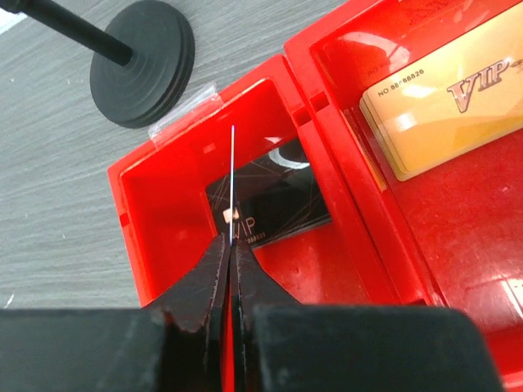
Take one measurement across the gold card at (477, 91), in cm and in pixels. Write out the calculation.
Real size ≈ 5.5 cm
Edge pixels: (452, 42), (501, 136)
Size in pixels = sqrt((501 - 452)^2 + (136 - 42)^2) = 106 px
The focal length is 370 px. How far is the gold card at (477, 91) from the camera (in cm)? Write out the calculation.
Depth = focal length * real size / size in pixels = 370 * 5.5 / 106 = 19.2 cm
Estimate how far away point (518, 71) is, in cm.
17.5
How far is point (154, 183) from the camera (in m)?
0.223
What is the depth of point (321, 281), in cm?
22.7
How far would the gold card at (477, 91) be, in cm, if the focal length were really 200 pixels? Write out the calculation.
Depth = focal length * real size / size in pixels = 200 * 5.5 / 106 = 10.4 cm
